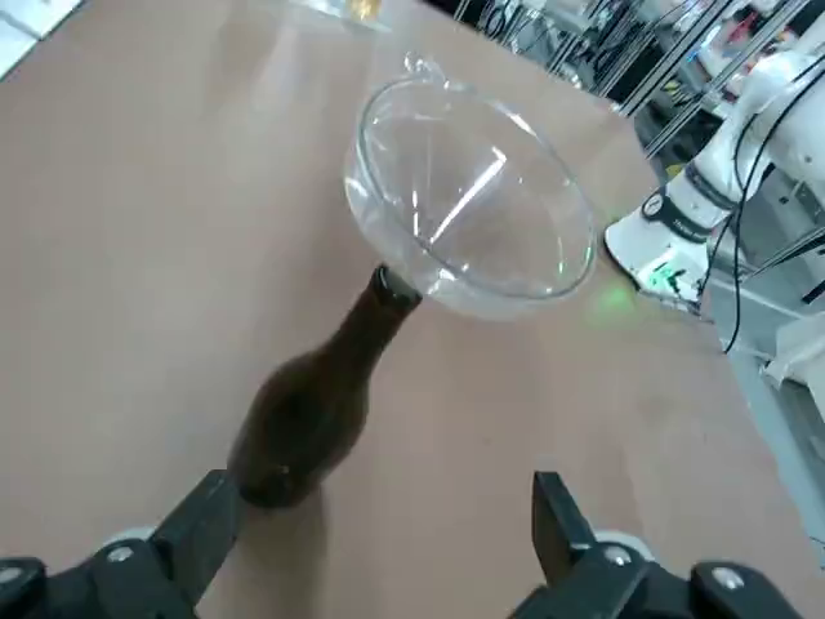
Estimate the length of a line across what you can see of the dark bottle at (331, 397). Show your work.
Actual size ≈ 6.8 cm
Opposite edges: (292, 360), (363, 426)
Apparent size = √((363 - 292)² + (426 - 360)²) = 97 px
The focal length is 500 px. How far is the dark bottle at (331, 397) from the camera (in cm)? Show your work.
Distance = focal length · actual size / apparent size = 500 · 6.8 / 97 = 35.1 cm
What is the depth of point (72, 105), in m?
0.59
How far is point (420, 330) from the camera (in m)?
0.64
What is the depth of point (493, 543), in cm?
52.1
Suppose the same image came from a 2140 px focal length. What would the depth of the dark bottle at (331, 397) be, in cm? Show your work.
Distance = focal length · actual size / apparent size = 2140 · 6.8 / 97 = 150.0 cm
